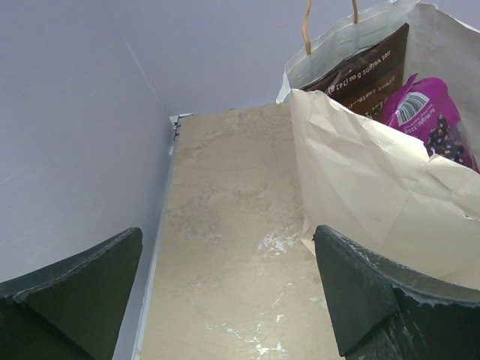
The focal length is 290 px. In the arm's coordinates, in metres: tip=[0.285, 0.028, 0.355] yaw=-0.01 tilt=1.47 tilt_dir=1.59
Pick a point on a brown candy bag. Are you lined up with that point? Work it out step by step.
Brown candy bag: pixel (361, 82)
Spot straight below the gripper: (288, 337)
Offset right in the image ≈ 0.127 m
Offset up in the image ≈ 0.222 m
Image right, in the arm's axes = (cos(yaw), sin(yaw)) = (cos(-0.01), sin(-0.01)) = (1.000, -0.010)
Image up, in the arm's axes = (-sin(yaw), cos(yaw)) = (0.010, 1.000)
Move = offset right × image right + offset up × image up = 0.127 × (1.000, -0.010) + 0.222 × (0.010, 1.000) = (0.129, 0.221) m
New position = tip + move = (0.285, 0.028) + (0.129, 0.221) = (0.414, 0.249) m
Distance to move = √(0.129² + 0.221²) = 0.256 m
Lined up (within 0.02 m)? 0.256 ≥ 0.02, so no
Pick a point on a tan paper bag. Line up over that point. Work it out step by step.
Tan paper bag: pixel (372, 185)
Spot straight below the gripper: (288, 337)
Offset right in the image ≈ 0.105 m
Offset up in the image ≈ 0.084 m
Image right, in the arm's axes = (cos(yaw), sin(yaw)) = (cos(-0.01), sin(-0.01)) = (1.000, -0.010)
Image up, in the arm's axes = (-sin(yaw), cos(yaw)) = (0.010, 1.000)
Move = offset right × image right + offset up × image up = 0.105 × (1.000, -0.010) + 0.084 × (0.010, 1.000) = (0.106, 0.083) m
New position = tip + move = (0.285, 0.028) + (0.106, 0.083) = (0.391, 0.111) m
Distance to move = √(0.106² + 0.083²) = 0.135 m
Already lined up (within 0.02 m)? 0.135 ≥ 0.02, so no
